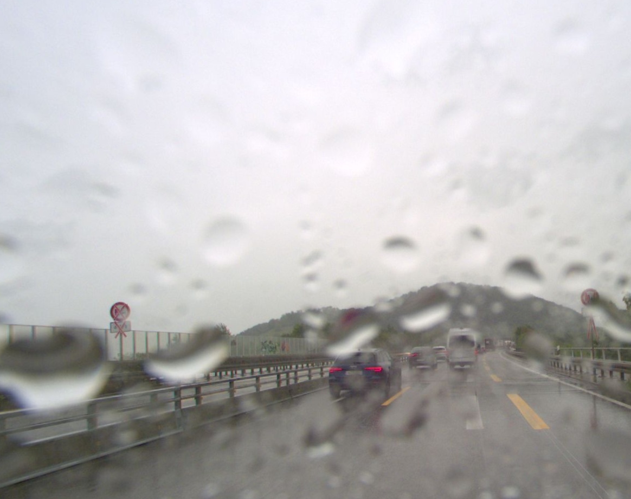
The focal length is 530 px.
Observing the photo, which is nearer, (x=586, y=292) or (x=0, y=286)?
(x=586, y=292)

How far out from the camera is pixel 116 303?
22.8 m

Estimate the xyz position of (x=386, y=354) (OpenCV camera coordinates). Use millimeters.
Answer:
(2022, 2922, 14653)

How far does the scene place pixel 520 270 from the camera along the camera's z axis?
20507 mm

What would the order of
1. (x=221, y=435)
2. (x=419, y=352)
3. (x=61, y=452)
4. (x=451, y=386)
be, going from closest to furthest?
(x=61, y=452), (x=221, y=435), (x=451, y=386), (x=419, y=352)

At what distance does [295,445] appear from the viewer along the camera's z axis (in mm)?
8125

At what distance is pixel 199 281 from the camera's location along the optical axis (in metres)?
23.3

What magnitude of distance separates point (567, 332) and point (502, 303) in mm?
2925

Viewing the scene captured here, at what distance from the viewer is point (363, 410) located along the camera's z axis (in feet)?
39.0

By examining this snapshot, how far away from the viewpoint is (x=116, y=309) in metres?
22.7

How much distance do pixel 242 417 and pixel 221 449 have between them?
1693mm

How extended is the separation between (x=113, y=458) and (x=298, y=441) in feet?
8.50

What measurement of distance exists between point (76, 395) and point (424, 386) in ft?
69.7

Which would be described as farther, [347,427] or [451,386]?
[451,386]

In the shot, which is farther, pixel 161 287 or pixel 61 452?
pixel 161 287

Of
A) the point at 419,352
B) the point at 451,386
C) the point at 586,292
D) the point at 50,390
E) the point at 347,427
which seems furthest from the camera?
the point at 419,352

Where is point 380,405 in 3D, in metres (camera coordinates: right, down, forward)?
(1.81, 4.30, 14.43)

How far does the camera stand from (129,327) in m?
22.5

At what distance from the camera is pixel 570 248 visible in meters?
19.8

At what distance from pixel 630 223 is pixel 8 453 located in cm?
1981

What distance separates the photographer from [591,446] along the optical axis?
59.9 ft

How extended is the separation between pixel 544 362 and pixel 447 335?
443 inches

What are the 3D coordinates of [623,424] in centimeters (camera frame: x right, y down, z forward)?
(1185, 658, 1762)
